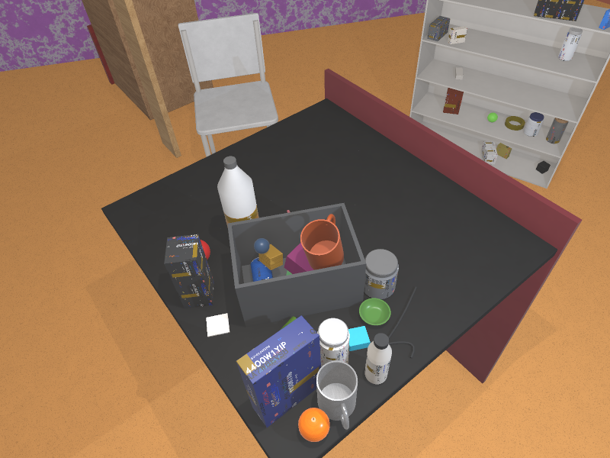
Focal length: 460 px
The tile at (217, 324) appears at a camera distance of 3.7 ft.
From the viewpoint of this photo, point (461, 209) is 4.5 ft away.
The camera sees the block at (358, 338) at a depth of 3.5 ft.
